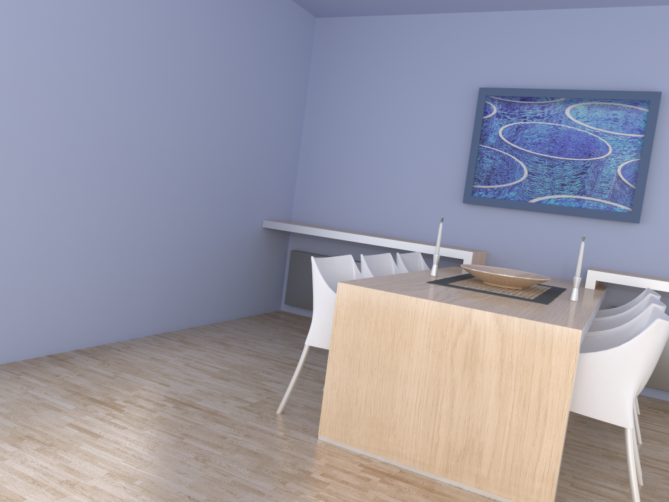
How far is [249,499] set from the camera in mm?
2017

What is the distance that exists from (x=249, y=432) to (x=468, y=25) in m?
3.60

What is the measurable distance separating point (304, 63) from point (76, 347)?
311 centimetres

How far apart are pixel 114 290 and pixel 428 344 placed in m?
2.18

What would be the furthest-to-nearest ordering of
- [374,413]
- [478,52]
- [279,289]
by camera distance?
[279,289] > [478,52] > [374,413]

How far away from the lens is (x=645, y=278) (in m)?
3.71

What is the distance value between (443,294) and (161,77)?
2354mm

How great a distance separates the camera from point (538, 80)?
4375 mm

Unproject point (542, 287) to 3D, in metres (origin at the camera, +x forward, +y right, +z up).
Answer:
(3.44, 1.24, -0.22)

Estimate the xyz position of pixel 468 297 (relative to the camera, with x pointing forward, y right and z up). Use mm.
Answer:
(2584, 596, -208)

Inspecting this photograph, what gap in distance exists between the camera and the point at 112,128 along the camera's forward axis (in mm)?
3438

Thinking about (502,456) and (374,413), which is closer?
(502,456)

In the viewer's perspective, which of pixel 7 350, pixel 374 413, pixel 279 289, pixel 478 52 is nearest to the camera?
pixel 374 413

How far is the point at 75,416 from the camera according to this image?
2522 mm

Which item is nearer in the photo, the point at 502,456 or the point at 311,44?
the point at 502,456

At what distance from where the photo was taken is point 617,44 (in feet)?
13.5

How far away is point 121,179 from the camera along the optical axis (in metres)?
3.56

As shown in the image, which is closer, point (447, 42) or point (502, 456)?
point (502, 456)

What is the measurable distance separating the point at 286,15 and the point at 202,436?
362 centimetres

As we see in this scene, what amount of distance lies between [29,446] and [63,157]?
5.35 ft

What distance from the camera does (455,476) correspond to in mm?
2321

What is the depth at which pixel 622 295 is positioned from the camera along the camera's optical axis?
13.6ft

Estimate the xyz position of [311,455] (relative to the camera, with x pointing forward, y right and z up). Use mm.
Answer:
(2427, -94, -858)
